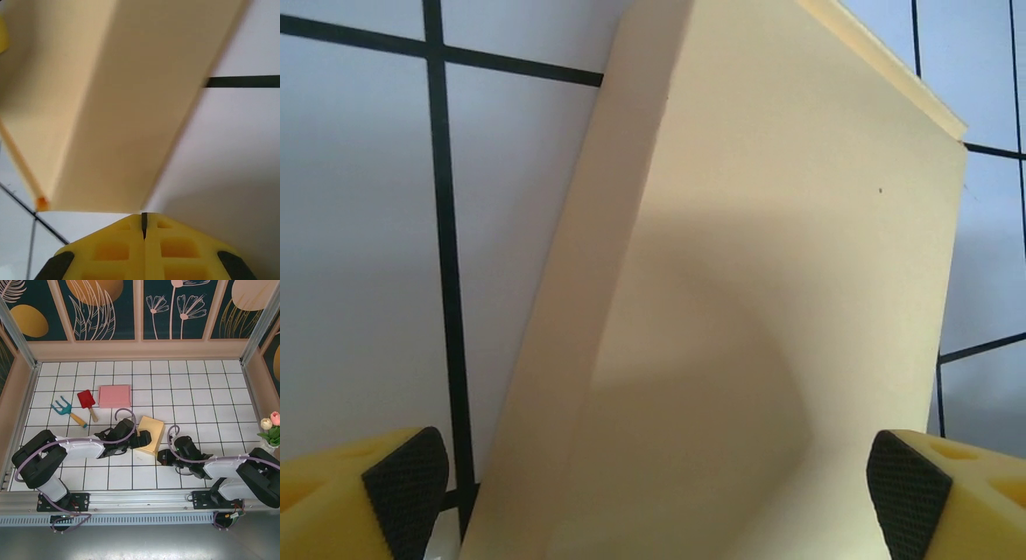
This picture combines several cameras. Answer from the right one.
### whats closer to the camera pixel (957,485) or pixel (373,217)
pixel (957,485)

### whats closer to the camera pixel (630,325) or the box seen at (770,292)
pixel (630,325)

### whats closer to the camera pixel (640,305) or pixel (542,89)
pixel (640,305)

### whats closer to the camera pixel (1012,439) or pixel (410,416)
pixel (410,416)

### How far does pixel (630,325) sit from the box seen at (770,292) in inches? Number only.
1.5

